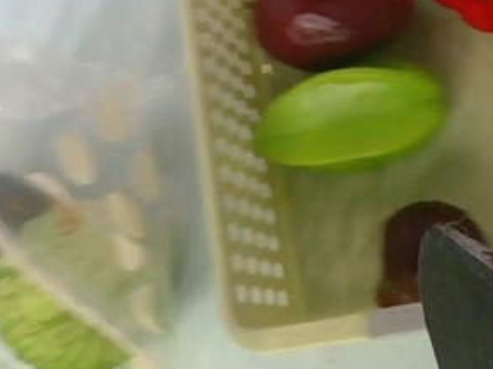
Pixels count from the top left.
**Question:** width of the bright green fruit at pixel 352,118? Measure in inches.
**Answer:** Roughly 2.0 inches.

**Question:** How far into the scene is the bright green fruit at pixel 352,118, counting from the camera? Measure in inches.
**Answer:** The depth is 14.4 inches.

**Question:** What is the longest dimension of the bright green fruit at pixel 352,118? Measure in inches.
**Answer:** About 3.6 inches.

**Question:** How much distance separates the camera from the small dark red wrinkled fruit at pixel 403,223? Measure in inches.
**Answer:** Roughly 13.7 inches.

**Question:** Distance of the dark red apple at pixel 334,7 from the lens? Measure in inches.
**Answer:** The camera is 14.3 inches from the dark red apple at pixel 334,7.

